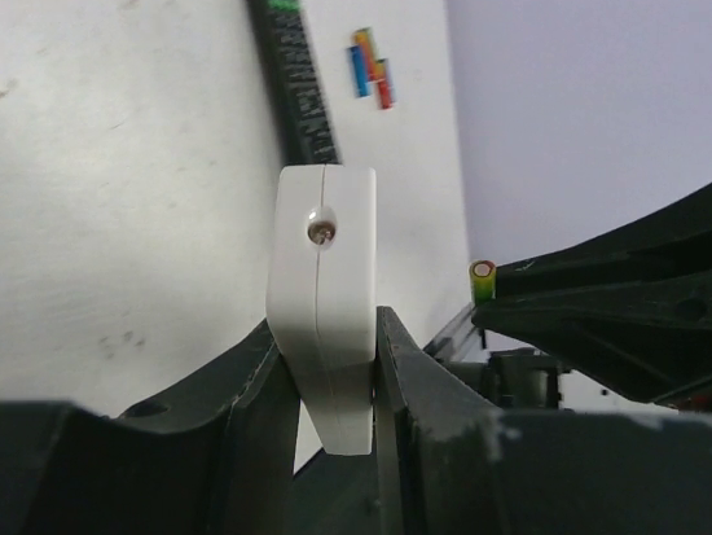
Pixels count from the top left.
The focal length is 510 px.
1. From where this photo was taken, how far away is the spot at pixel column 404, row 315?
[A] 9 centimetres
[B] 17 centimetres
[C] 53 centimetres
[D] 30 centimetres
C
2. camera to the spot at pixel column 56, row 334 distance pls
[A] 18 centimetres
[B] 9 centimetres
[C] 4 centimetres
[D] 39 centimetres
A
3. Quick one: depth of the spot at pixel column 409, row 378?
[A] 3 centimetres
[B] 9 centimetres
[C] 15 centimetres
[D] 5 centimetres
B
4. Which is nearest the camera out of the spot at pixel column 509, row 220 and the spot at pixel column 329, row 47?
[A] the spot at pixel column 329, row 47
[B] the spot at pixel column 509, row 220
A
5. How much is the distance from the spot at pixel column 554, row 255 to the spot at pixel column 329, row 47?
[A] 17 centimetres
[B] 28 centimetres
B
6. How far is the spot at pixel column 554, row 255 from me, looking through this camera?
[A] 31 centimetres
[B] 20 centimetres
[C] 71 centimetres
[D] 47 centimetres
B
